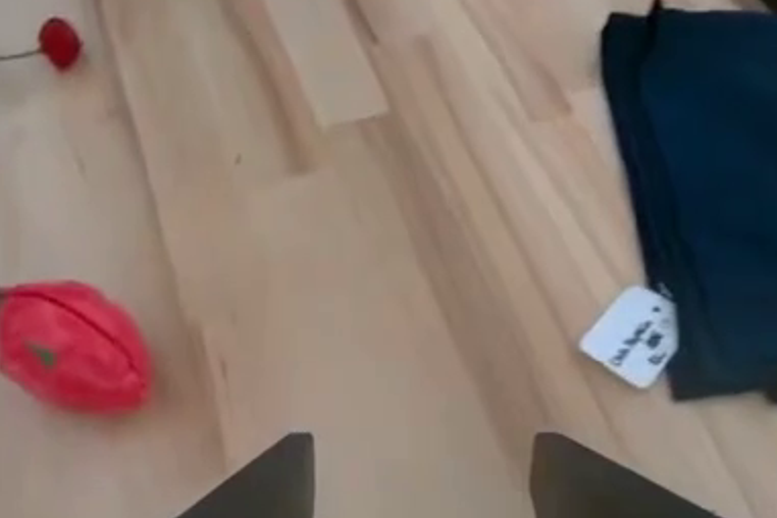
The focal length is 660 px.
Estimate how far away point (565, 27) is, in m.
0.39
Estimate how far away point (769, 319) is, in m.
0.29
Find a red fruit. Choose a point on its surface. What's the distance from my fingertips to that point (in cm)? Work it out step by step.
Where the fingertips would meet: pixel (434, 453), depth ≈ 10.9 cm
Red fruit: pixel (72, 347), depth ≈ 25.0 cm
Ahead = object depth - fingertip depth = 25.0 - 10.9 = 14.1 cm
Right of the fingertips ≈ -12.3 cm
Down from the fingertips ≈ -1.6 cm
Straight-line distance = √(ahead² + right² + down²) = √(14.1² + (-12.3)² + (-1.6)²) = 18.8 cm
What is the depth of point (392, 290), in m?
0.31
